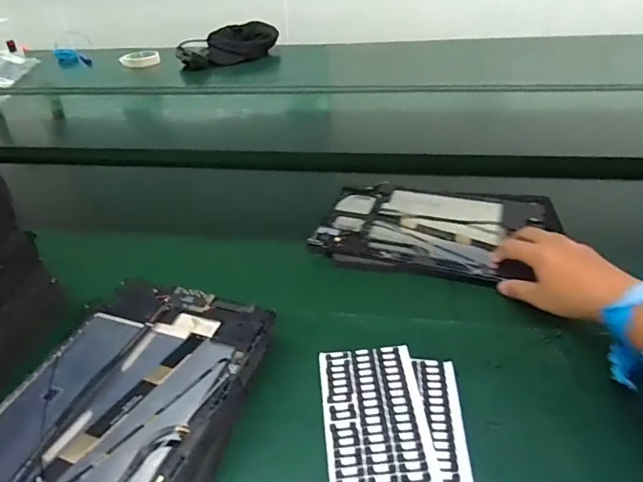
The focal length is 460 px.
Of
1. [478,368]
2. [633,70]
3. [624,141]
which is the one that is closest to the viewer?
[478,368]

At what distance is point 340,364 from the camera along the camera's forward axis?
0.370m

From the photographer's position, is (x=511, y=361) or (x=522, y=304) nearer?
(x=511, y=361)

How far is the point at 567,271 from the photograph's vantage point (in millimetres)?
376

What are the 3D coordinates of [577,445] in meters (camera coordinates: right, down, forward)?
(0.172, 0.138, 0.308)

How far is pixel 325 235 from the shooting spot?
20.05 inches

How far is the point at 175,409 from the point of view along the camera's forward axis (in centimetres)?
30.1

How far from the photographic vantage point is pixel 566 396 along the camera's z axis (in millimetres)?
336

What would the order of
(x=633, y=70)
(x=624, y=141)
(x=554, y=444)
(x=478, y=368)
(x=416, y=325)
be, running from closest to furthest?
(x=554, y=444) → (x=478, y=368) → (x=416, y=325) → (x=624, y=141) → (x=633, y=70)

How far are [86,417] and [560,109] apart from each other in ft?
3.598

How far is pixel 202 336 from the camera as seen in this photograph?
13.73 inches

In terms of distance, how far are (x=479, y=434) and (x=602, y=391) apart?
0.098 meters

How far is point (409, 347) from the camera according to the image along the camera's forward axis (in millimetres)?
382

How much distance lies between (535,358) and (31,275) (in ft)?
1.459

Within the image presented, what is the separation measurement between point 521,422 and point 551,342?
87 mm

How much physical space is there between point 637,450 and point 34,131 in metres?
1.689

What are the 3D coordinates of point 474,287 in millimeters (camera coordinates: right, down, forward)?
(148, 45, 443)

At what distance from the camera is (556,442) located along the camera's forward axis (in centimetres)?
31.1

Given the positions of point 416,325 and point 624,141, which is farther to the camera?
point 624,141

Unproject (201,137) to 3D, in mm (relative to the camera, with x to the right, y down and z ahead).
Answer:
(-526, -455, 2004)

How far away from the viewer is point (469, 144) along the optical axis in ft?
4.153

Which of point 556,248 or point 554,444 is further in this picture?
point 556,248

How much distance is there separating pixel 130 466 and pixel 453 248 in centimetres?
35.2
